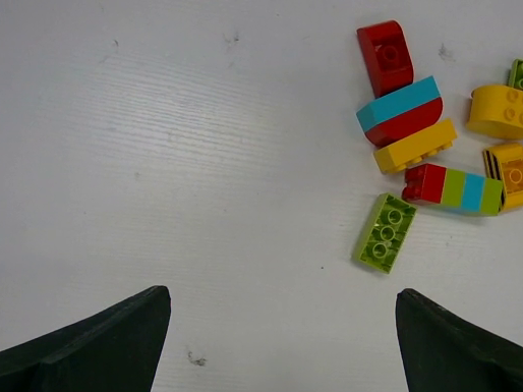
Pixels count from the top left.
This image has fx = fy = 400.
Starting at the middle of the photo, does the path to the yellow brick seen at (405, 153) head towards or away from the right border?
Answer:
Towards.
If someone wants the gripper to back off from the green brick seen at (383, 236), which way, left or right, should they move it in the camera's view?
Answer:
Left.
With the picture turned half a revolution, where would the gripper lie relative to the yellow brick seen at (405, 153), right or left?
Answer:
Right.
